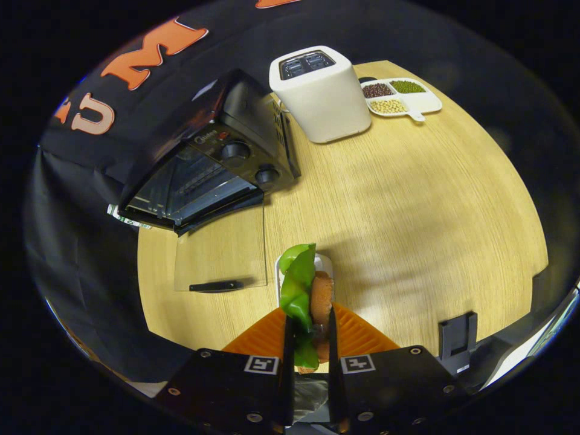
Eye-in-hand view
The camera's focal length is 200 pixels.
[request] Okay, the orange mat at (359, 338) versus the food at (307, 296): which one's closer to the camera?
[reply] the orange mat
[request] Camera distance of the wooden table at (411, 200)? A rough figure will do.
[reply] 237 mm
[request] Determine the distance from the orange mat at (359, 338) to the white toaster at (321, 93). A rough figure will do.
[reply] 297 mm
[request] Tell me the distance from the viewpoint to the white toaster at (321, 93). A rough figure will do.
[reply] 214 mm
[request] Which is nearer to us in this shot, the surface at (419, 125) or the surface at (144, 203)?
[reply] the surface at (419, 125)
